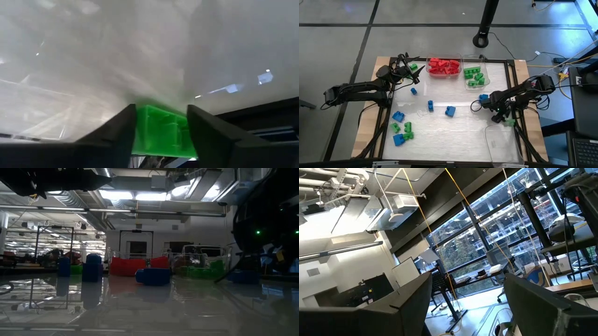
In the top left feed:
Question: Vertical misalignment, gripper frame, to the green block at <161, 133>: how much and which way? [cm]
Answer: down by 1.3

